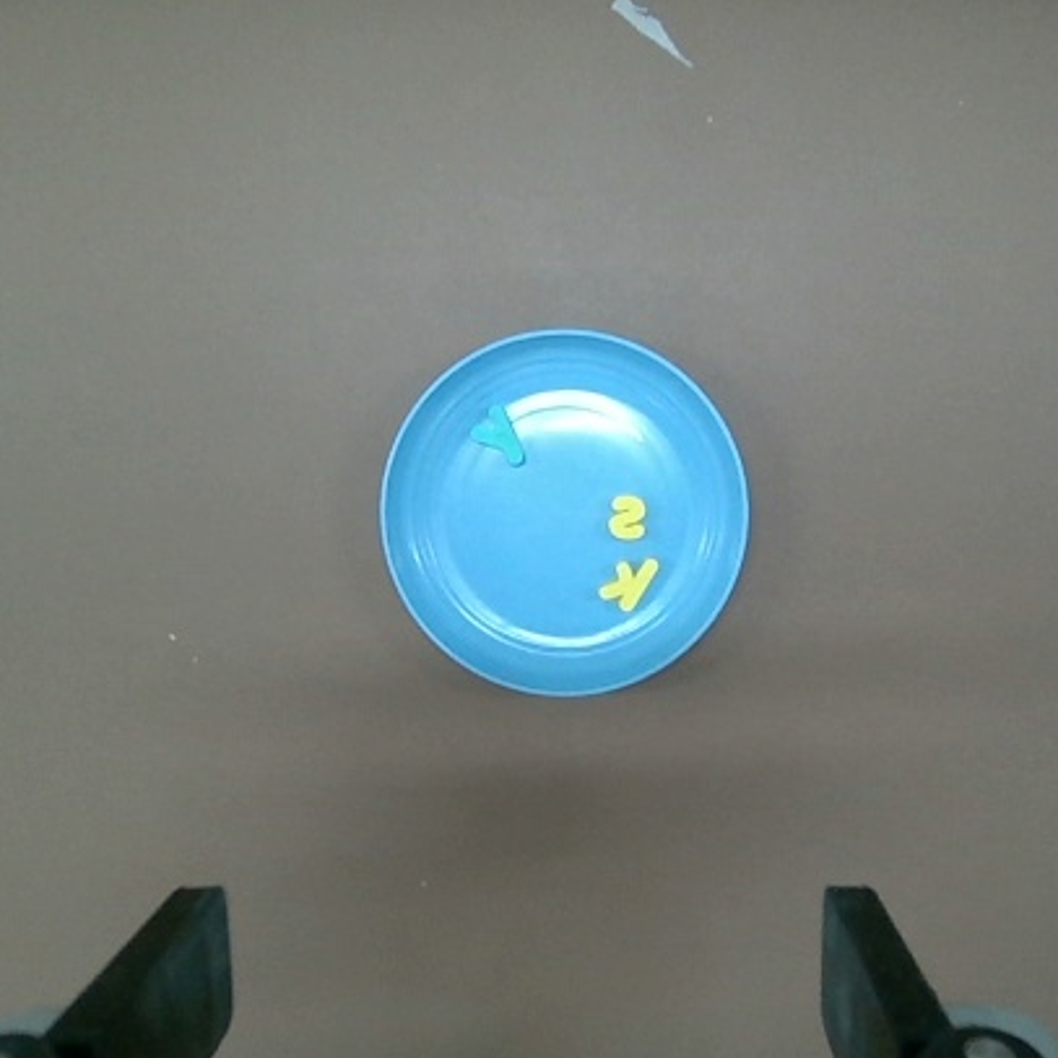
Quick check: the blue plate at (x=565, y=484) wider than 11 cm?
Yep
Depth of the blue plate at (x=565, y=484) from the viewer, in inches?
Its depth is about 22.0 in.
